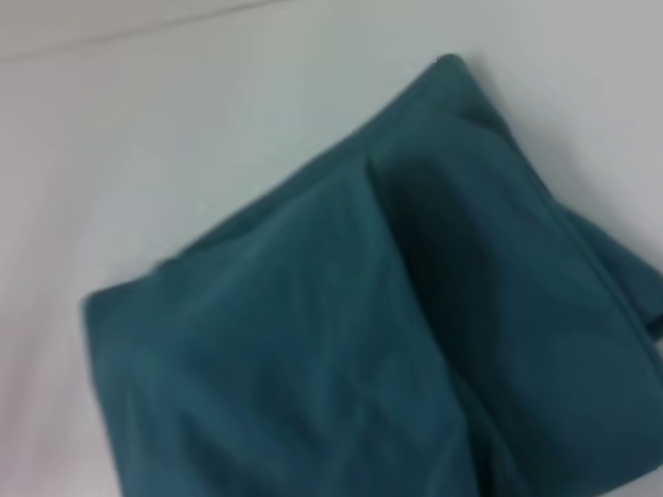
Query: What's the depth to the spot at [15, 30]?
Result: Around 0.638 m.
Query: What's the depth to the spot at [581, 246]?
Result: Around 0.301 m.
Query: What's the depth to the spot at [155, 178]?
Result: Around 0.471 m.
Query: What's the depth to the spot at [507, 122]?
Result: Around 0.340 m.
